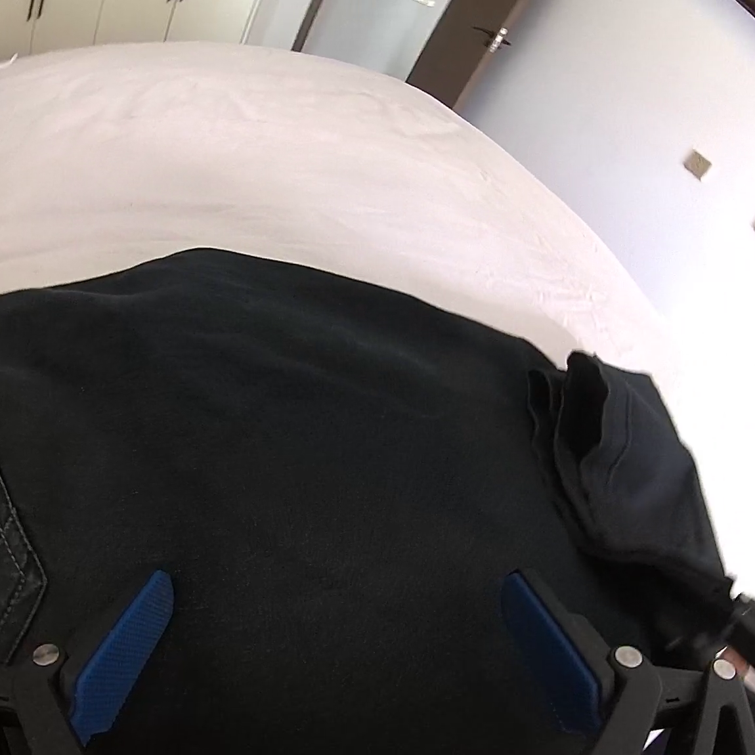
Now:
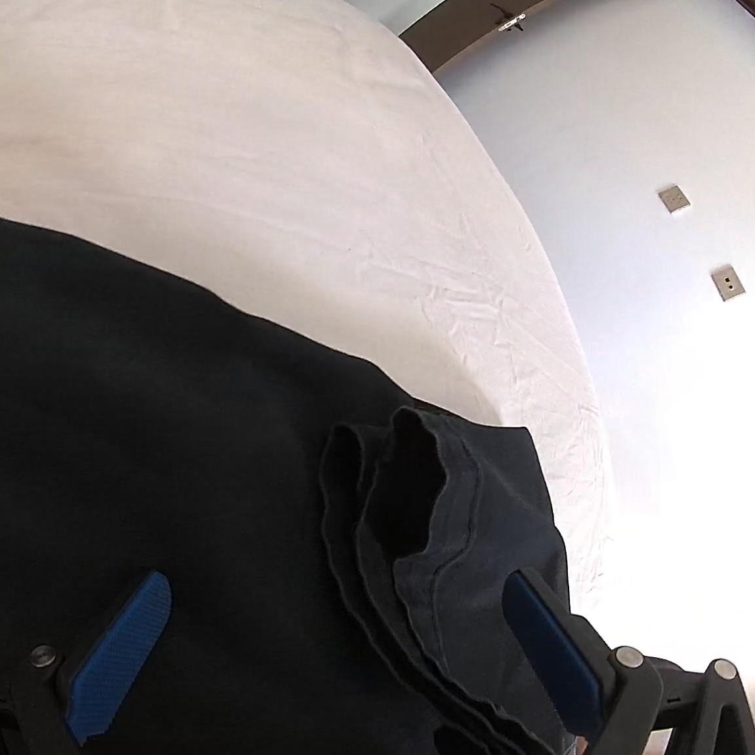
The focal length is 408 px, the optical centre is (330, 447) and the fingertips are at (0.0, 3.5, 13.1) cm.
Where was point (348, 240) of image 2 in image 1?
[473, 265]
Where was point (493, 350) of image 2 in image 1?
[597, 334]
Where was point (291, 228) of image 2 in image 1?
[433, 259]
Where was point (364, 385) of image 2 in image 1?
[525, 357]
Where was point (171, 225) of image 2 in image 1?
[352, 264]
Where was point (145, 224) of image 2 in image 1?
[334, 264]
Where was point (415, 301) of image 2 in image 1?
[532, 303]
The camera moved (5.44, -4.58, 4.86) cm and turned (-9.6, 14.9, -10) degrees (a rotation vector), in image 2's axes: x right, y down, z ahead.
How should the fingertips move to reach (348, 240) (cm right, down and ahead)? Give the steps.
Same point in image 1: (473, 265)
Lens distortion: too large to triangulate
Depth ~ 23.0 cm
Right of the camera ~ 1.1 cm
Down from the camera ~ -12.9 cm
From the fingertips = (right, down, depth) - fingertips = (1.1, -12.9, 23.0) - (0.0, 3.5, 13.1) = (1.1, -16.4, 9.9) cm
Is that point where the fingertips would close? no
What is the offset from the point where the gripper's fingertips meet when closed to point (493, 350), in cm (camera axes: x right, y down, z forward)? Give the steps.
Same point in image 1: (597, 334)
Lens distortion: too large to triangulate
Depth ~ 29.5 cm
Right of the camera ~ 12.7 cm
Down from the camera ~ -7.6 cm
From the fingertips = (right, down, depth) - fingertips = (12.7, -7.6, 29.5) - (0.0, 3.5, 13.1) = (12.7, -11.1, 16.4) cm
Is that point where the fingertips would close? no
